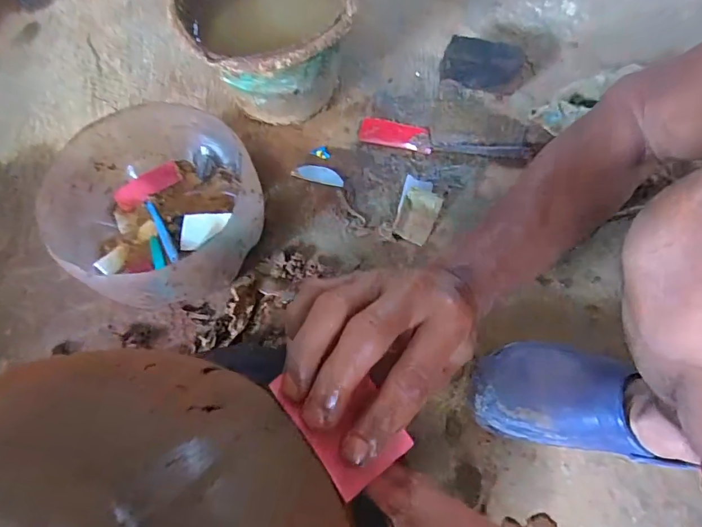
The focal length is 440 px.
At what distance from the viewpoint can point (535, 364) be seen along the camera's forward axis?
469 mm

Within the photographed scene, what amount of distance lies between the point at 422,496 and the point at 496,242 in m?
0.19

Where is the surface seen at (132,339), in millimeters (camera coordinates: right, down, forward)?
(-274, 96, 546)

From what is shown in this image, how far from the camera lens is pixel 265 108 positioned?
64.4cm

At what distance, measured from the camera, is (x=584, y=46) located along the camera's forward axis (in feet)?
2.37

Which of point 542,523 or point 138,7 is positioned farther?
point 138,7

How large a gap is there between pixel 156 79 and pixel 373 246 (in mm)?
493

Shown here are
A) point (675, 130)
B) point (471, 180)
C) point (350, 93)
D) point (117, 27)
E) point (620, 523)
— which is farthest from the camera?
point (117, 27)

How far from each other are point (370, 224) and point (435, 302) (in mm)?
379

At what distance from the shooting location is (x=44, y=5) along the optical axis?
85.0 cm

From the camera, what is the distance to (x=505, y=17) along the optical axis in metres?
0.77

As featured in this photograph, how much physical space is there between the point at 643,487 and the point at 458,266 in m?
0.36

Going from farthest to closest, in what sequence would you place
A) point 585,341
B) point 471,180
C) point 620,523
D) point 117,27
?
point 117,27
point 471,180
point 585,341
point 620,523

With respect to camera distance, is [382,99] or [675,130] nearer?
[675,130]

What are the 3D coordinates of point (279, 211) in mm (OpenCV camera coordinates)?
(-102, -74, 620)

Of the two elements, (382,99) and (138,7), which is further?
(138,7)

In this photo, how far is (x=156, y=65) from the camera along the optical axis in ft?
2.49

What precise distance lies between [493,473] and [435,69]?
0.60 meters

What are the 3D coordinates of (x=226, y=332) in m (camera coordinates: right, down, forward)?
(-0.155, 0.085, 0.539)

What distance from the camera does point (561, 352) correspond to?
47.5cm

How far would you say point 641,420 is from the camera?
400 millimetres

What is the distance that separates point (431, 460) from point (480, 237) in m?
0.28

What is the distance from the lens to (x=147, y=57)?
0.77 meters
